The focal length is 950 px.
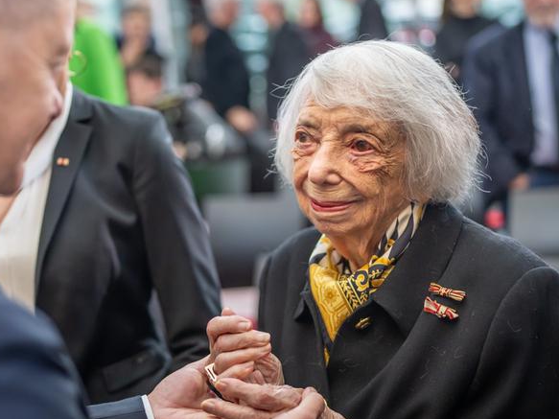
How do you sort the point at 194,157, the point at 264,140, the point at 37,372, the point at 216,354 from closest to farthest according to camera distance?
the point at 37,372 < the point at 216,354 < the point at 194,157 < the point at 264,140

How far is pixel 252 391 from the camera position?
162 centimetres

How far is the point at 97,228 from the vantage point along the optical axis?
85.3 inches

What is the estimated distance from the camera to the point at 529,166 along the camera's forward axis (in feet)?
15.3

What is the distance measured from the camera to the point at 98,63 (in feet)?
14.6

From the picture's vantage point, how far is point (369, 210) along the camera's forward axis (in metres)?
1.99

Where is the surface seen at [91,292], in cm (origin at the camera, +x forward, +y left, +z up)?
(215, 43, -19)

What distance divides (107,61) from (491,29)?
207cm

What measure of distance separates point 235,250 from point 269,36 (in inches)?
247

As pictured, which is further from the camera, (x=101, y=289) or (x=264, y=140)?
(x=264, y=140)

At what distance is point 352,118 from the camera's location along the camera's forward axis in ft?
6.46

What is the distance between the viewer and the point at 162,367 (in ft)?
7.36

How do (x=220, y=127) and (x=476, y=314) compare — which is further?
(x=220, y=127)

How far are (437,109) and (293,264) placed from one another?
458 millimetres

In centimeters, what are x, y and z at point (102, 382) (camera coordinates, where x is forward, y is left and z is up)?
(218, 41, -40)

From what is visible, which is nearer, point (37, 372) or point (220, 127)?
point (37, 372)

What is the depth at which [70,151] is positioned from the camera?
87.0 inches

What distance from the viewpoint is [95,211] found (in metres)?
2.18

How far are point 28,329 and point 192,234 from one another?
1.36m

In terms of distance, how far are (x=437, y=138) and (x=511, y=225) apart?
5.40ft

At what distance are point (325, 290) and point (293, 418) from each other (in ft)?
1.59

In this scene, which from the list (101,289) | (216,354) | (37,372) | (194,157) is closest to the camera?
(37,372)

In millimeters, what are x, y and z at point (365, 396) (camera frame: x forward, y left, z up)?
(1862, -166, -363)
